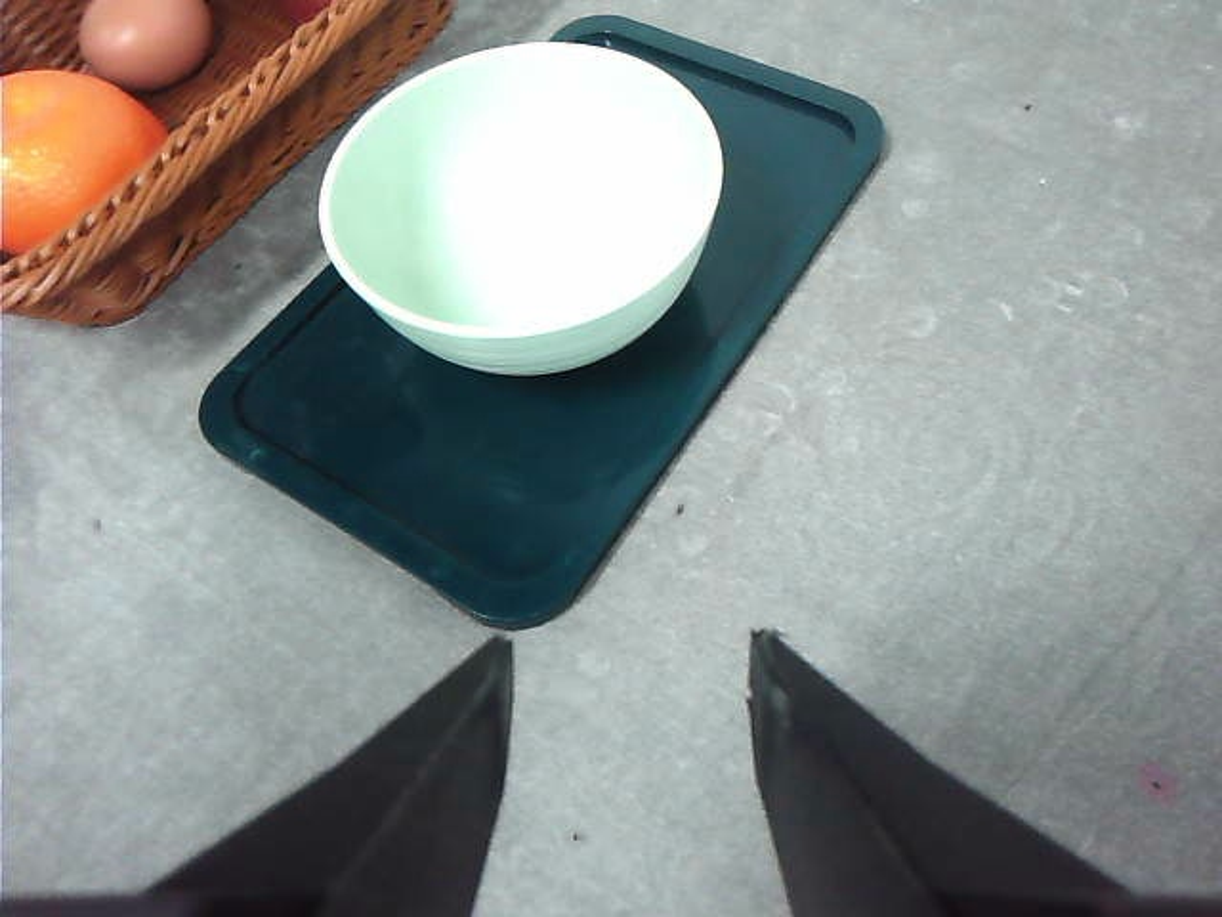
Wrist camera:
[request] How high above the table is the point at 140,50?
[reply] Relative to the table, the height of the point at 140,50 is 0.031 meters.
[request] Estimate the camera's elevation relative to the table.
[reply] The lens's height over the table is 0.269 meters.
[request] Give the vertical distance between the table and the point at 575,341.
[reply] The point at 575,341 is 0.055 meters above the table.
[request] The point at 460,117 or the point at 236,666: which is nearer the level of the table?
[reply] The one that's lower is the point at 236,666.
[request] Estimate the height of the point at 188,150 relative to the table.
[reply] Measured up from the table, the point at 188,150 is at 0.062 meters.
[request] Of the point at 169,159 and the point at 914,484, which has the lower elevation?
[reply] The one that's lower is the point at 914,484.
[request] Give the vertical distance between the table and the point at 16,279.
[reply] The point at 16,279 is 0.061 meters above the table.
